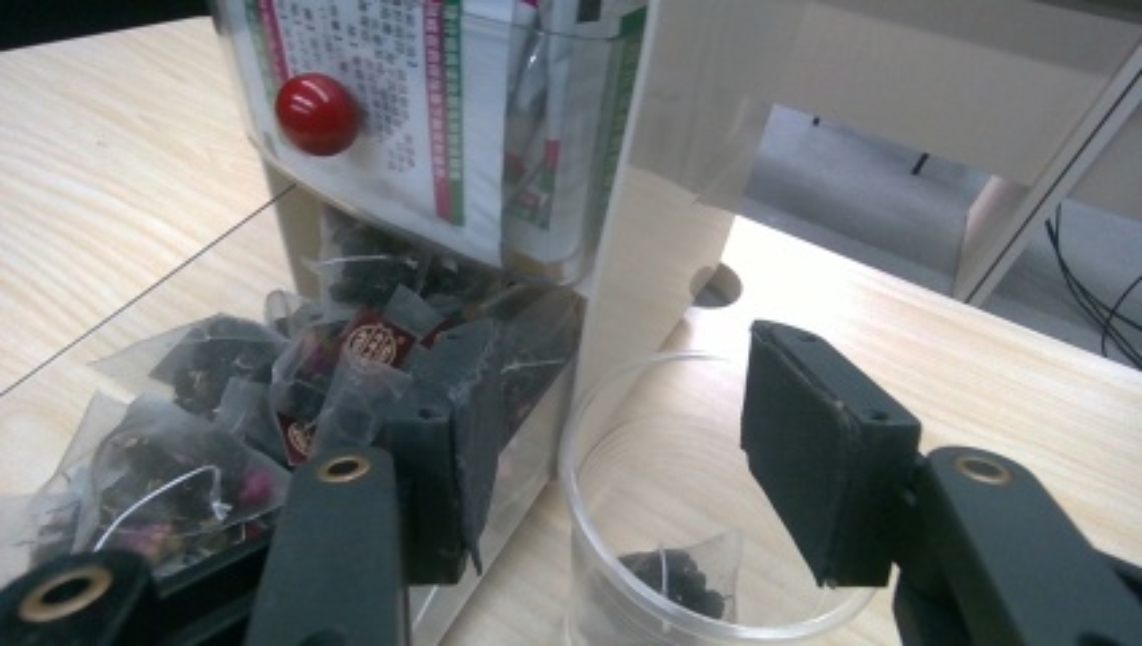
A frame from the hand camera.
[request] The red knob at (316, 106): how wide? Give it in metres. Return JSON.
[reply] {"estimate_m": 0.016}
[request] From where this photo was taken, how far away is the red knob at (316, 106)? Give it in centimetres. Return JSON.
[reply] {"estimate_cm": 12.3}
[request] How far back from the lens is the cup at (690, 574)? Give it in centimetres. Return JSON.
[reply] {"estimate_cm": 16.5}
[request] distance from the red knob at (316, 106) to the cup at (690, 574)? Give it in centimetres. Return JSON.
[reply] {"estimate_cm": 15.2}
